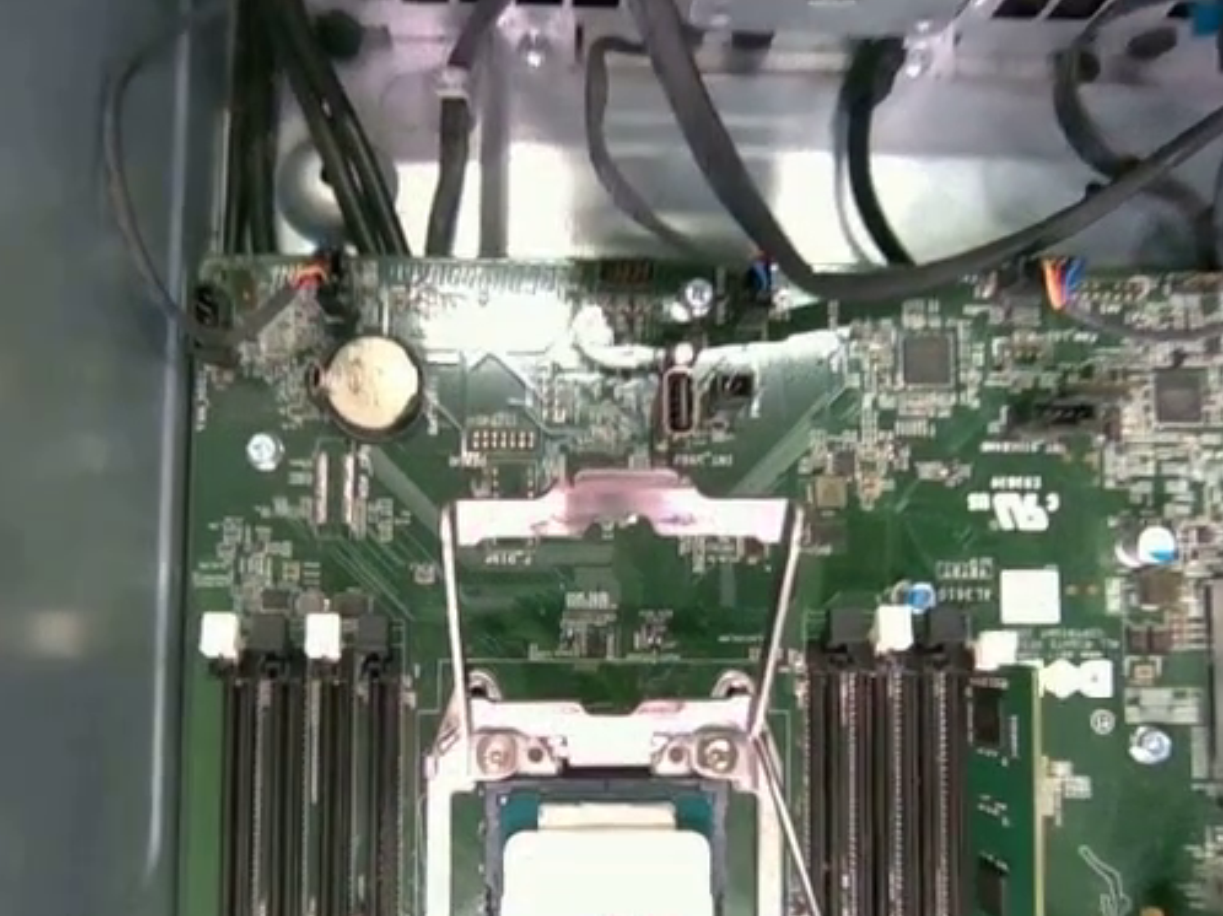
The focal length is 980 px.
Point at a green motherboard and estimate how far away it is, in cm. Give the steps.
Pixel: (588, 561)
Endpoints: (187, 695), (1214, 703)
Apparent span = sqrt((1214 - 187)**2 + (703 - 695)**2) = 1027 px
Physical span ~ 22.5 cm
Distance = focal length * physical span / apparent span = 980 * 22.5 / 1027 = 21.5 cm
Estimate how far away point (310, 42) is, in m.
0.223
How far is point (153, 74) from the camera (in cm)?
19.4
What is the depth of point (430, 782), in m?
0.207
